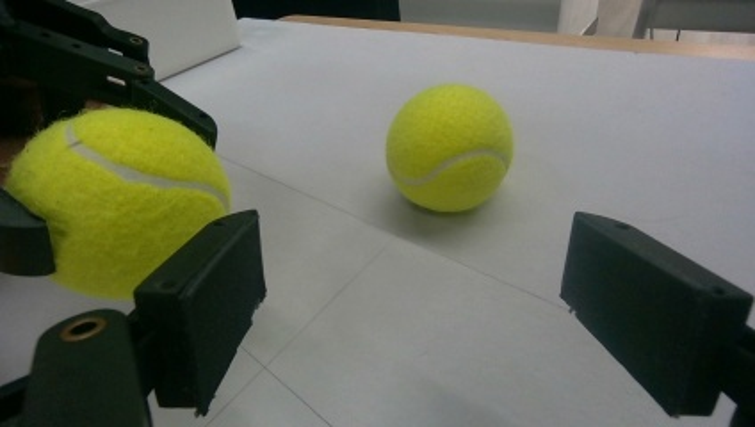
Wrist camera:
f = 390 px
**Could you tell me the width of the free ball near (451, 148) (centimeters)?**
~6.2 cm

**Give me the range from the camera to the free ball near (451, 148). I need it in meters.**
~0.177 m

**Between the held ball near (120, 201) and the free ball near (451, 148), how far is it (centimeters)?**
~13.0 cm

